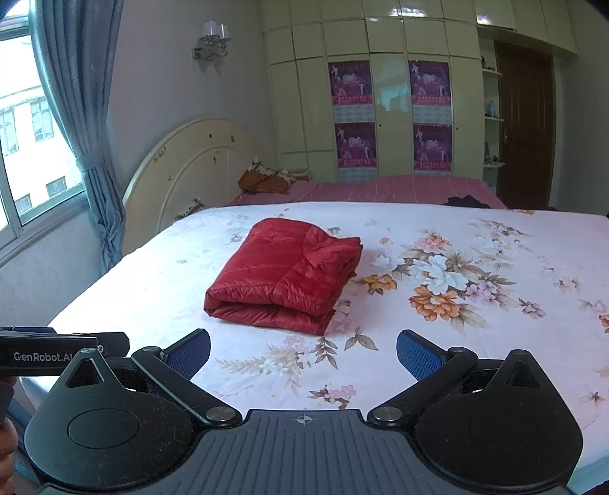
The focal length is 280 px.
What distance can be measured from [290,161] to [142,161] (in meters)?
1.801

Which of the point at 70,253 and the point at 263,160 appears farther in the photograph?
the point at 263,160

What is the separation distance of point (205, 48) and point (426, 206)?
1.644 meters

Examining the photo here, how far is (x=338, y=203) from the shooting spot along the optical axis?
927 millimetres

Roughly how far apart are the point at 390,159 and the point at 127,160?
224.2 cm

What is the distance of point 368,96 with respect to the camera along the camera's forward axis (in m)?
2.250

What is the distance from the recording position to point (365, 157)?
255.3 centimetres

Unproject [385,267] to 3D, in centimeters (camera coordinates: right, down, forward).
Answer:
(16.6, 0.6, 58.7)

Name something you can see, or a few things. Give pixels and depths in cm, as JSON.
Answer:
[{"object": "red padded jacket", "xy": [284, 276], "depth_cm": 42.7}, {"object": "bed", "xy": [152, 282], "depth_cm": 60.1}]

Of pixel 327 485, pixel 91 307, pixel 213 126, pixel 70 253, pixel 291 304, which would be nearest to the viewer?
pixel 327 485

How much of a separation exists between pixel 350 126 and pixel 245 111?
39.63 inches

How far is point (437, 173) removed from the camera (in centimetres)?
245.3

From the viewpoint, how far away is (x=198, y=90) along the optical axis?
1.444 m

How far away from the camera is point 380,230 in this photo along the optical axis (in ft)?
2.435

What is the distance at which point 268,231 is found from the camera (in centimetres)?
59.3

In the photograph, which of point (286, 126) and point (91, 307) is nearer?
point (91, 307)

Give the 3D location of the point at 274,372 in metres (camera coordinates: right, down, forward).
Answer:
(-0.044, 0.146, 0.361)

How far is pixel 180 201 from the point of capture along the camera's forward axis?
4.520 feet
